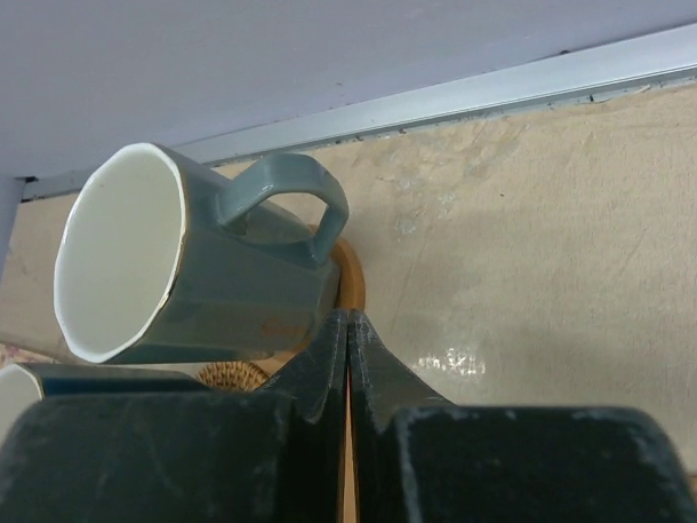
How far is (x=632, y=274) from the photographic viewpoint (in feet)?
0.574

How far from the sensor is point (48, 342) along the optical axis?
1.397 feet

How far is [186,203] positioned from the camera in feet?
0.486

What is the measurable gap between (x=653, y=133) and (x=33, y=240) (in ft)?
1.844

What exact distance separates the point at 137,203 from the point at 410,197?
132 mm

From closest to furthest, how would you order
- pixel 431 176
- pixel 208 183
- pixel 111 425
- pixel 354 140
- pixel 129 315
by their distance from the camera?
pixel 111 425 < pixel 208 183 < pixel 129 315 < pixel 431 176 < pixel 354 140

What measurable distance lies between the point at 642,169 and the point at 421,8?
122 millimetres

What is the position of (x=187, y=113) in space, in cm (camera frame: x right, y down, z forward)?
(-12.2, -11.2, 34.3)

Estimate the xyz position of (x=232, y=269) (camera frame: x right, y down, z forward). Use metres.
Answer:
(-0.042, 0.003, 0.163)

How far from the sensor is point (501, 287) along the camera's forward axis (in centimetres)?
20.2

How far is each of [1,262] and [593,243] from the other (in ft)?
2.183

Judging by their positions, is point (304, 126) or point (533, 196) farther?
point (304, 126)

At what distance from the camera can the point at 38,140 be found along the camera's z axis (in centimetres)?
43.4

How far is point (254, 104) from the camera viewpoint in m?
0.316

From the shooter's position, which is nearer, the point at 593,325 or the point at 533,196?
the point at 593,325

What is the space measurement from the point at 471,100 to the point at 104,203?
0.608 ft

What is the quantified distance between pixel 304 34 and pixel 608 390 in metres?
0.222

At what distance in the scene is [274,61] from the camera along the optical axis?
0.266 metres

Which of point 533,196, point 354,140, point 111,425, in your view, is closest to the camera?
point 111,425

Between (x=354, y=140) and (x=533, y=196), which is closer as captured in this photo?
(x=533, y=196)

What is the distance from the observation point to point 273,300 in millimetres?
185

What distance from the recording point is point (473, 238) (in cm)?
21.4

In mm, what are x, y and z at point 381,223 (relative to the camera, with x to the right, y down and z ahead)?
(18, -20, 245)
